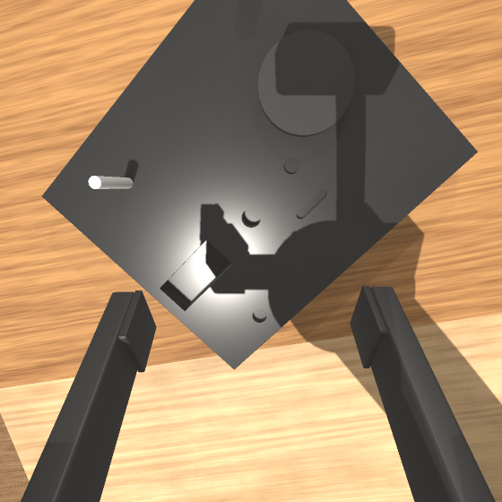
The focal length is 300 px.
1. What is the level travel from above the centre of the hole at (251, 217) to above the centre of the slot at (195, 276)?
5.2 centimetres
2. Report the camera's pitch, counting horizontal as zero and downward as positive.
77°
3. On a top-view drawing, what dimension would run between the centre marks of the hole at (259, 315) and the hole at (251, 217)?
6.4 centimetres
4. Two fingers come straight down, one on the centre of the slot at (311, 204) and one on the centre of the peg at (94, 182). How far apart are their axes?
11.2 centimetres
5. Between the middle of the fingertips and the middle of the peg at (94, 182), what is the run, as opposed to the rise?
9.2 centimetres
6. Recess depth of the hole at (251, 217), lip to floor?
1.0 centimetres
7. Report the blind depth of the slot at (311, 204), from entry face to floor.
0.3 centimetres
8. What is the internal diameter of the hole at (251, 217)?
1.2 centimetres
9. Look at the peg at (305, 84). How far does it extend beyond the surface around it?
0.7 centimetres
